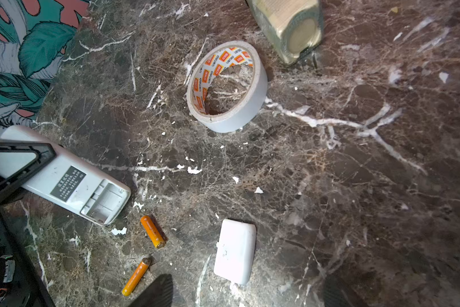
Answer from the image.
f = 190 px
the remote along-axis offset from the fingertips	13.6 cm.
the cover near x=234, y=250 along-axis offset from the fingertips	6.6 cm.
the remote L-R distance from jaws	20.9 cm left.
sideways alignment to the cover	0.9 cm left.
